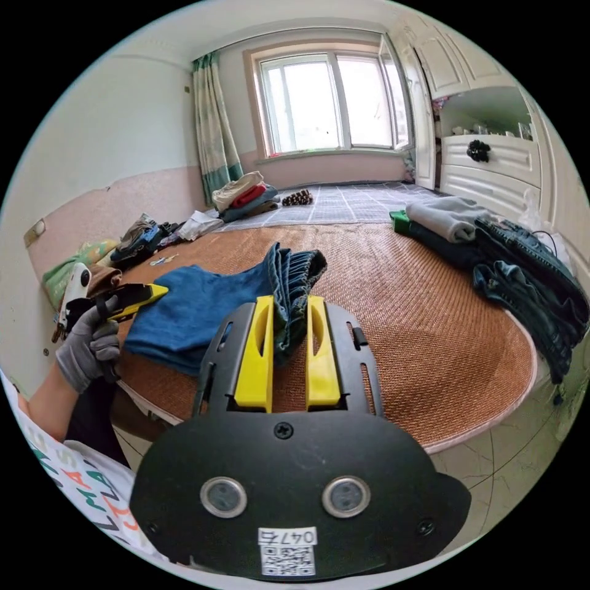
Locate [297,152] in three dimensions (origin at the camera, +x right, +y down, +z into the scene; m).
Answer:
(0.012, -2.550, 2.358)

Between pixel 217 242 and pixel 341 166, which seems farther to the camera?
pixel 341 166

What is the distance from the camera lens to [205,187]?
2.41 metres

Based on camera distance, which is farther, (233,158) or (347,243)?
(233,158)

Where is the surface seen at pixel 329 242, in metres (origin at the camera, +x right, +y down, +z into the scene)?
(0.136, -0.244, 0.707)

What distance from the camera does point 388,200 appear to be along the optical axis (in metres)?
1.37

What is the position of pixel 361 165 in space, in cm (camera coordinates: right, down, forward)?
(106.9, -224.4, 225.8)

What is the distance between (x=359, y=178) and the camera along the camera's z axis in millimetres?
2403

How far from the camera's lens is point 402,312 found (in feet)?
1.16

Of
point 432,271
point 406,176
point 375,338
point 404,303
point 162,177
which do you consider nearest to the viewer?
point 375,338

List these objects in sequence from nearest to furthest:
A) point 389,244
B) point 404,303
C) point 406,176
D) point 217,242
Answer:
1. point 404,303
2. point 389,244
3. point 217,242
4. point 406,176

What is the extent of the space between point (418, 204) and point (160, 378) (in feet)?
3.37

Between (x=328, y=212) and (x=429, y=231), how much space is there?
2.517 ft

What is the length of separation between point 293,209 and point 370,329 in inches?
48.37

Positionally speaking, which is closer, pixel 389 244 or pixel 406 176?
pixel 389 244

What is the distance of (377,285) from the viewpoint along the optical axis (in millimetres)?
443

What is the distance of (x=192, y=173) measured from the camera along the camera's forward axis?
208.5 centimetres

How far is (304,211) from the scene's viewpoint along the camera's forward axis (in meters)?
1.20

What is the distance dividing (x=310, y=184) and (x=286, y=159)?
612 mm

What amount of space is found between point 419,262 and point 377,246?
180 mm

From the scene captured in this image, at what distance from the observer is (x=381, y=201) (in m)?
1.33

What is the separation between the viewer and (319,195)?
178.3 centimetres

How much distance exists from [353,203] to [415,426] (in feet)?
5.02
